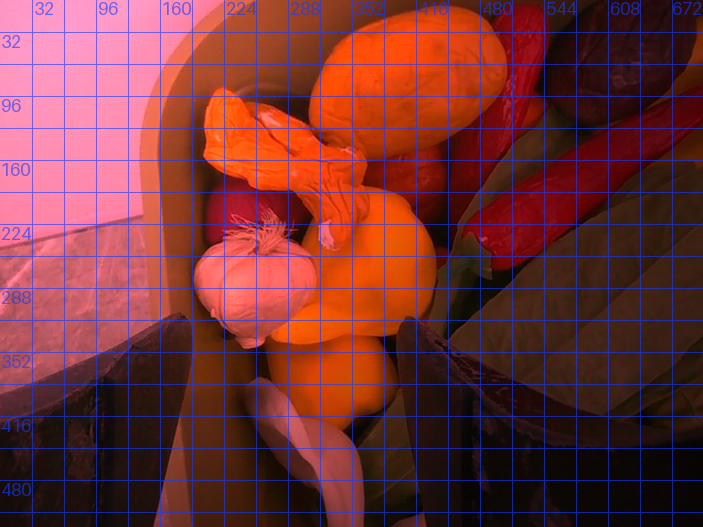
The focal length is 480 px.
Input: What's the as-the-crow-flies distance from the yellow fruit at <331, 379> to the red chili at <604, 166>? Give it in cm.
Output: 15.6 cm
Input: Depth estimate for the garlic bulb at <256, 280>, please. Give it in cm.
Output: 18.5 cm
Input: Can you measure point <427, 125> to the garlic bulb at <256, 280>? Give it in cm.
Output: 9.7 cm
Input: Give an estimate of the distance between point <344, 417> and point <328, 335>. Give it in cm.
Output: 4.1 cm
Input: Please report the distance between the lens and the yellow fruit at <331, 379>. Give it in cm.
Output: 22.8 cm
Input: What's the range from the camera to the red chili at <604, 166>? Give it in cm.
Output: 21.7 cm
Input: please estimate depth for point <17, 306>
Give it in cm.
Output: 35.1 cm
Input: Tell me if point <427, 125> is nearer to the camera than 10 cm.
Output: nope
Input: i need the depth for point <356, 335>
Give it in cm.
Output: 23.6 cm
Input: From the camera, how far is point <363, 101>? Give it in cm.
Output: 20.0 cm
